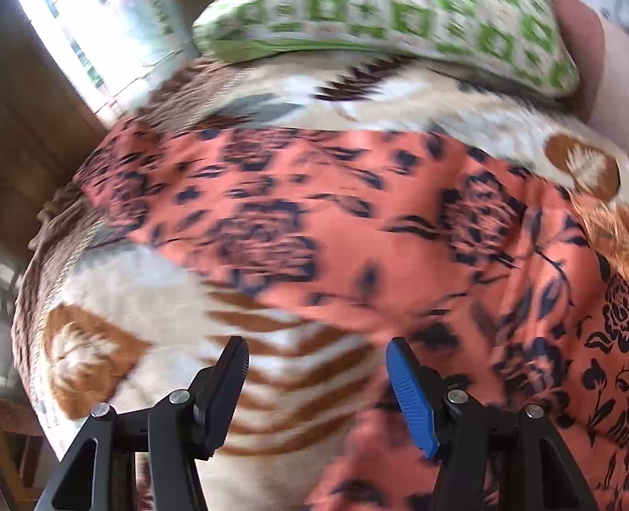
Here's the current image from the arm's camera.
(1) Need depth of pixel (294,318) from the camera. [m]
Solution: That's 0.155 meters.
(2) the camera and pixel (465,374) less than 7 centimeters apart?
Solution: no
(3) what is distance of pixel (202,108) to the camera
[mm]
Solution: Approximately 273 millimeters.
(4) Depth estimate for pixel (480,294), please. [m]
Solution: The camera is 0.146 meters from pixel (480,294).
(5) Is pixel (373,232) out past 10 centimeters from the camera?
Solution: yes
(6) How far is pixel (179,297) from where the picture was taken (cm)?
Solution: 17.2 centimeters from the camera.
